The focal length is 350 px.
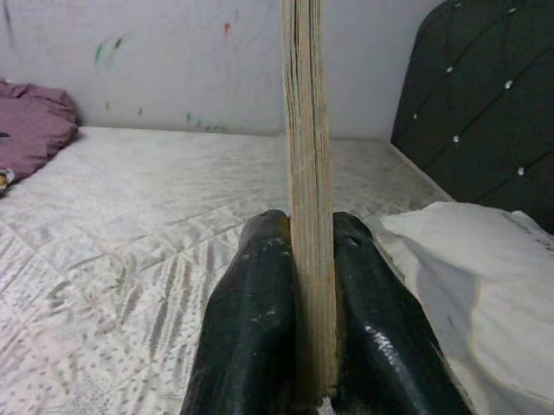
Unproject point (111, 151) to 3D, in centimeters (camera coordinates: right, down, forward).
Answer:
(-54.6, -17.9, 113.9)

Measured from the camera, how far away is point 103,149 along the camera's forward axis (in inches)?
45.15

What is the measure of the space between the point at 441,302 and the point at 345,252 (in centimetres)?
56.8

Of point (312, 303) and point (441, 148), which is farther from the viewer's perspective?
point (441, 148)

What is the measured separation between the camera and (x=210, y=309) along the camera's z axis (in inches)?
2.50

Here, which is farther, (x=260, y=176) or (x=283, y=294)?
(x=260, y=176)

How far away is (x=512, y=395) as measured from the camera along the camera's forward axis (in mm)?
413

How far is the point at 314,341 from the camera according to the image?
6.5 centimetres

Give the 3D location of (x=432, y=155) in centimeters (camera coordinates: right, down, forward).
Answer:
(50.6, -17.1, 115.9)

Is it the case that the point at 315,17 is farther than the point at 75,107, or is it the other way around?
the point at 75,107

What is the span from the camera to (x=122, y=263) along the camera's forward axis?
0.682 m

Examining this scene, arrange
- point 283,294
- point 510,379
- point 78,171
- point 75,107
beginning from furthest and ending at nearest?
1. point 75,107
2. point 78,171
3. point 510,379
4. point 283,294

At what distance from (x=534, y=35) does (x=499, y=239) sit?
53.8cm

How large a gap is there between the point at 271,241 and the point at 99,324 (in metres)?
0.587

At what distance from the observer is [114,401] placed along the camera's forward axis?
451mm

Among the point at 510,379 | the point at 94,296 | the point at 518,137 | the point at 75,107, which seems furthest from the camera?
the point at 75,107

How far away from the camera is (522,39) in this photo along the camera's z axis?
0.828 m

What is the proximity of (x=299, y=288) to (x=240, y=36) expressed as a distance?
4.394 feet

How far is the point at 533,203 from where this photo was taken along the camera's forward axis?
30.94 inches

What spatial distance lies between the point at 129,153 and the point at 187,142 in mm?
210

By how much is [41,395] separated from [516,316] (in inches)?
24.64

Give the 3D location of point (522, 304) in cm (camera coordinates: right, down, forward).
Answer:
(32.7, 13.2, 47.1)

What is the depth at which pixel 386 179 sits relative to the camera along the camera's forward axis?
1133 mm
